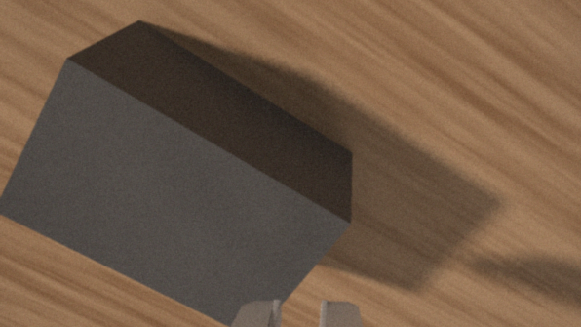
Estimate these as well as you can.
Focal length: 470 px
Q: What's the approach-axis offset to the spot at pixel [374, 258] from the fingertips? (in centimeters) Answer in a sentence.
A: The axial distance from the jaws to the spot at pixel [374, 258] is 3.7 centimeters.
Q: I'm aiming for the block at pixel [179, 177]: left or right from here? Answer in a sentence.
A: In this image, the block at pixel [179, 177] sits on the gripper's left.
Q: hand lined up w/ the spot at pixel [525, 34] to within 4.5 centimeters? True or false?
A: false
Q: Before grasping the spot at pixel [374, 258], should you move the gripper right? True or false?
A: true
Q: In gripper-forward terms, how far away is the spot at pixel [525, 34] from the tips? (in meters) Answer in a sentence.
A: Ignoring sideways offset, the spot at pixel [525, 34] is ahead of the fingertips along the gripper's axis by 0.032 meters.
